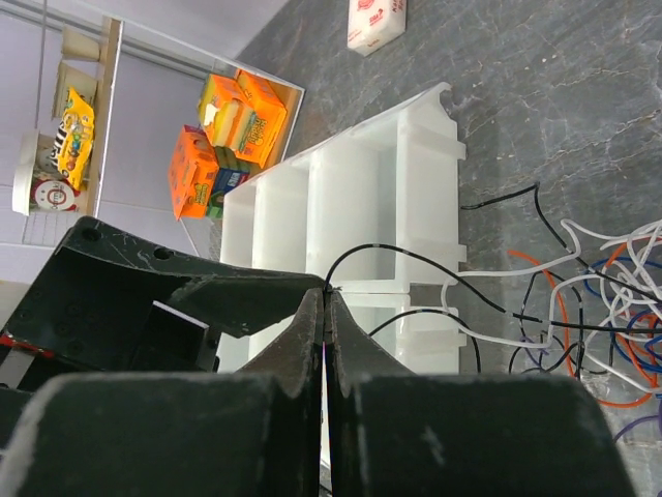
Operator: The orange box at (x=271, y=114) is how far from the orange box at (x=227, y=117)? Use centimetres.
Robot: Roughly 6.5 cm.
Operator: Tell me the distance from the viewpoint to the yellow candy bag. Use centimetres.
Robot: Roughly 51.5 cm.
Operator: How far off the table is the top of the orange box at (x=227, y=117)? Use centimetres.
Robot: Roughly 10.9 cm.
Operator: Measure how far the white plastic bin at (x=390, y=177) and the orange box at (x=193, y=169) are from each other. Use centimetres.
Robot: Roughly 32.5 cm.
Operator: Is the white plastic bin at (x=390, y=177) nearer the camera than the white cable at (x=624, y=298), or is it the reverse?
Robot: The white cable.
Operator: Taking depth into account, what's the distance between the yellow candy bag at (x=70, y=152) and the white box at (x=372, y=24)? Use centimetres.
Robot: Roughly 40.6 cm.
